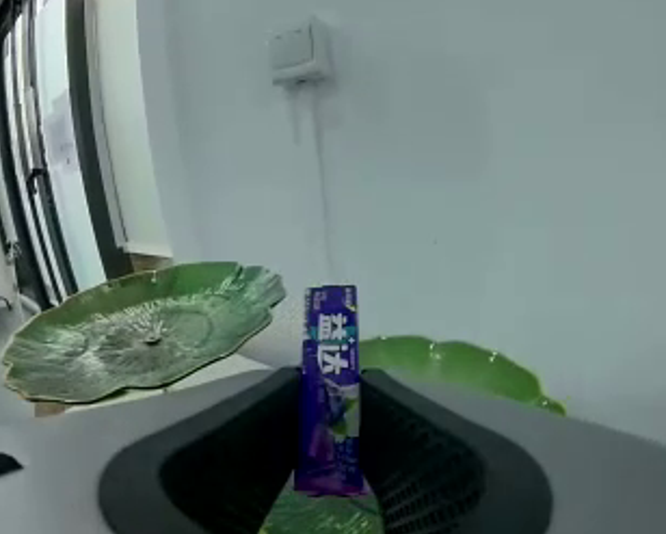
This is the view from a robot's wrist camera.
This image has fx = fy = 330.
(1) Q: distance between point (526, 74) and the dish at (143, 325)? Give it in inches. Number only. (Use "absent" if it's out of view.)
Solution: 18.3
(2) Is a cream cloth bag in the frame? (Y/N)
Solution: N.
(3) Point (78, 156) vs point (215, 57): is the first one nearer the camera? (Y/N)
Solution: N.
(4) In terms of distance to the camera, which is greater: point (520, 202) or the upright purple packet? (Use "absent" if it's out of view.)
Solution: point (520, 202)
(5) Which has the larger distance to the camera, point (375, 70) or point (280, 204)?
Solution: point (280, 204)
